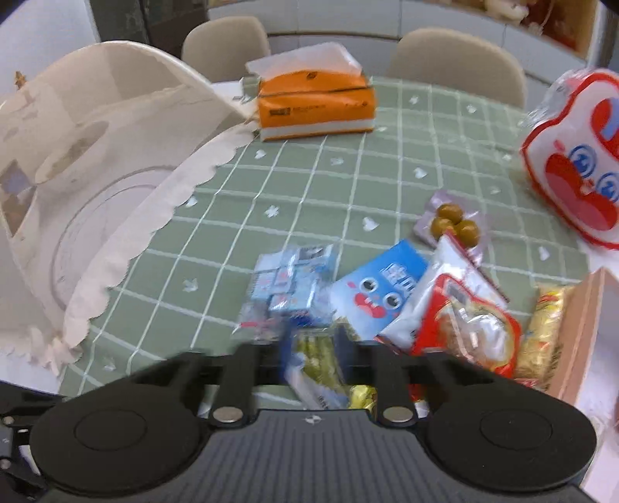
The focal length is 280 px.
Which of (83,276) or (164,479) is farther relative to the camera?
(83,276)

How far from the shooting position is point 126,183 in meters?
0.357

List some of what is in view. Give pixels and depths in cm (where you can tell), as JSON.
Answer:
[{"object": "green-and-white packet", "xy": [317, 360], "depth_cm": 19.1}, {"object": "blue face packet", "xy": [379, 294], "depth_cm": 21.4}, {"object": "pink box", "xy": [580, 329]}, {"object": "blue cube bag", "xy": [290, 286]}, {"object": "red packet", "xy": [468, 325], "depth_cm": 17.2}, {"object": "orange tissue box", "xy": [313, 105], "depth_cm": 33.2}]

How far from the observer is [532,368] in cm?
16.3

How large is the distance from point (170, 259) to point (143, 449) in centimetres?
25.4

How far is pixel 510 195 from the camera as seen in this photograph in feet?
0.968

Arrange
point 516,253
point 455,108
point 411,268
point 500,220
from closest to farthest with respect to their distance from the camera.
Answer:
1. point 411,268
2. point 516,253
3. point 500,220
4. point 455,108

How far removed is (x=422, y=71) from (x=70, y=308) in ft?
2.846

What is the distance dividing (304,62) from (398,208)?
0.230 meters

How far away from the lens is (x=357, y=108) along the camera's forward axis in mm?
338

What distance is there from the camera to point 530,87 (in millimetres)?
786

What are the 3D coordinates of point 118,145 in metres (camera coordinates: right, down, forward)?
(-0.328, -0.196, 0.378)

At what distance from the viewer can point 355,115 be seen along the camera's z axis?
1.138 feet

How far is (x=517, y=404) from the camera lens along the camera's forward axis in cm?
5.0

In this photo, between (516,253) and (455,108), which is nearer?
(516,253)

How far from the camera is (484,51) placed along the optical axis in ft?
1.652

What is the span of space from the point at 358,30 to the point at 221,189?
1.054 metres

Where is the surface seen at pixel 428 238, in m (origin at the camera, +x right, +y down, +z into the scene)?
(0.111, -0.023, 0.264)
